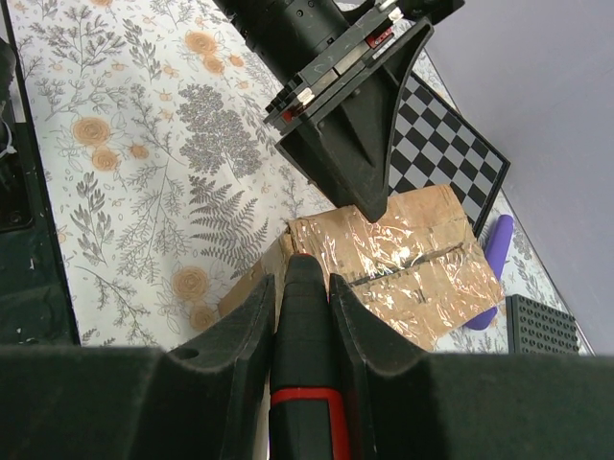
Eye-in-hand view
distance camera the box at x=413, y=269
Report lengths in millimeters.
264 mm
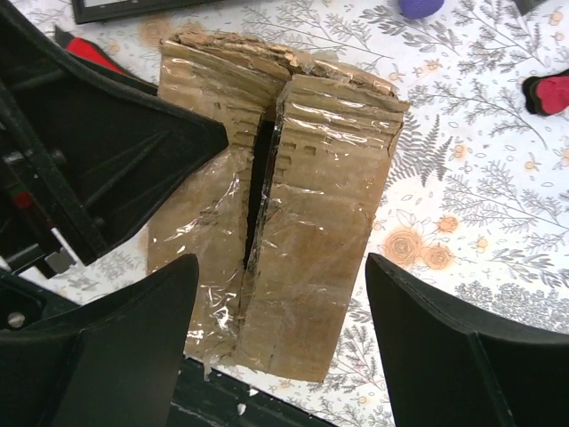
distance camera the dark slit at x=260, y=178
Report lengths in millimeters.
183 mm
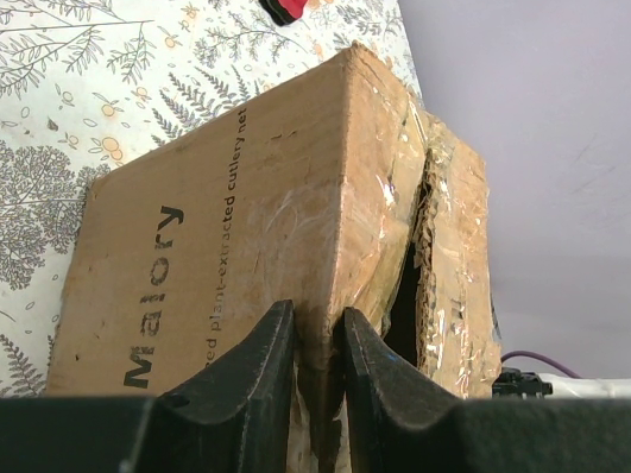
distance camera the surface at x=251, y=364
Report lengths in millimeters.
93 mm
